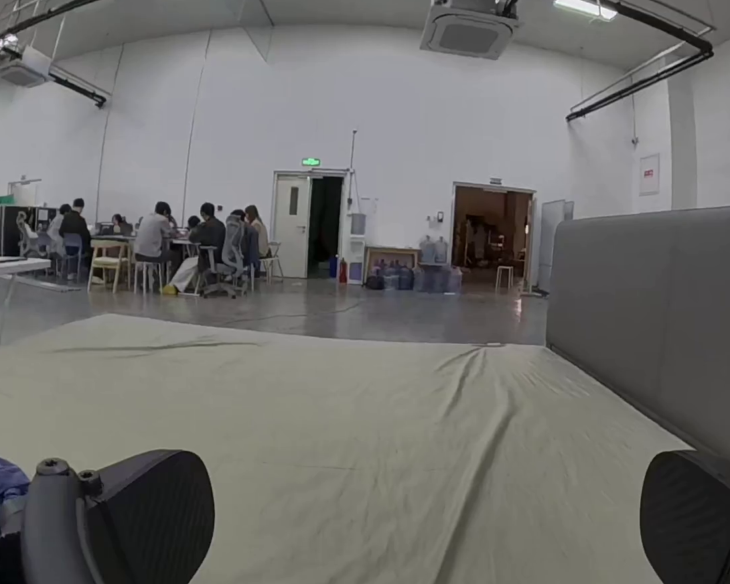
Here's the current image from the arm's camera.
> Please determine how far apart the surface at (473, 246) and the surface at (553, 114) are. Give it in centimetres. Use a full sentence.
distance from the surface at (473, 246) to the surface at (553, 114) is roughly 335 centimeters
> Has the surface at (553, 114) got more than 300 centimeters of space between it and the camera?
Yes
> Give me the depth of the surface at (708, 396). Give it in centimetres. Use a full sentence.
The camera is separated from the surface at (708, 396) by 51 centimeters.
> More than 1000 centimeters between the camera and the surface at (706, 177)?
No
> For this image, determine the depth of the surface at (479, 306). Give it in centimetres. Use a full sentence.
The surface at (479, 306) lies at roughly 544 centimeters from the camera.
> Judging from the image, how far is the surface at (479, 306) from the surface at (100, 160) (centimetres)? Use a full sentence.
The distance from the surface at (479, 306) to the surface at (100, 160) is 864 centimeters.
